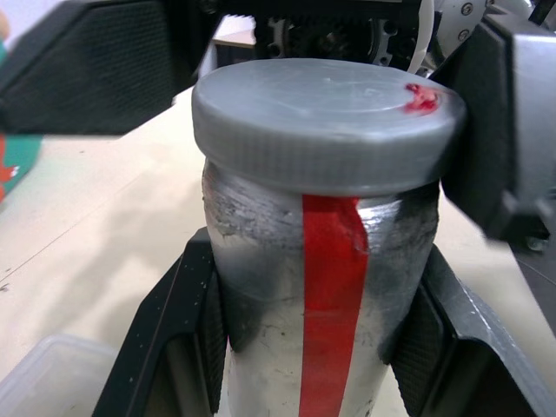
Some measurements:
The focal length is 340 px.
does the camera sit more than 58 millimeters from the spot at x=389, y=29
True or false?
true

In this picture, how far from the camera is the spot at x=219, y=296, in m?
I'd estimate 0.073 meters.

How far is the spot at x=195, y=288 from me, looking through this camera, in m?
It's roughly 0.066 meters from the lens.

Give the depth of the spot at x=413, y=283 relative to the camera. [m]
Around 0.064 meters.

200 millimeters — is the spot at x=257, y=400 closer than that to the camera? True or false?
true

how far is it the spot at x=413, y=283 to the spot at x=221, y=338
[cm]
Roughly 4.2 centimeters.

